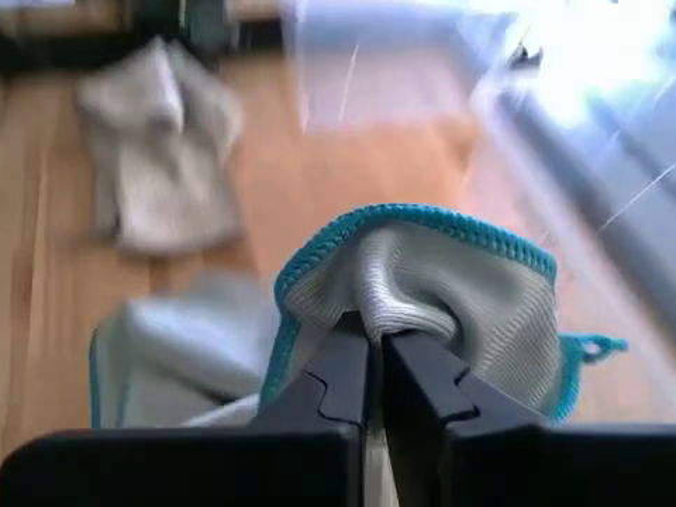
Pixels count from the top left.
estimated 3D distance, the surface at (323, 241) to the surface at (524, 202):
0.396 meters
distance the surface at (664, 124) to the surface at (188, 186):
0.561 meters
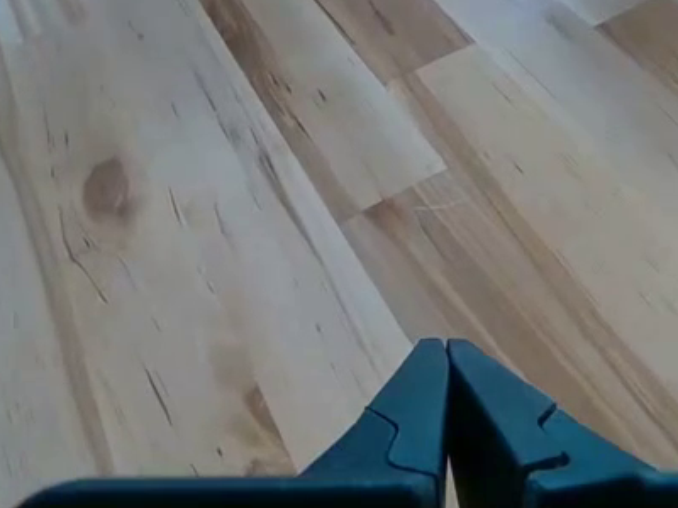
estimated 3D distance, the surface at (558, 126) to the surface at (178, 148):
0.141 meters
distance the surface at (650, 349) to the surface at (14, 363):
0.190 meters
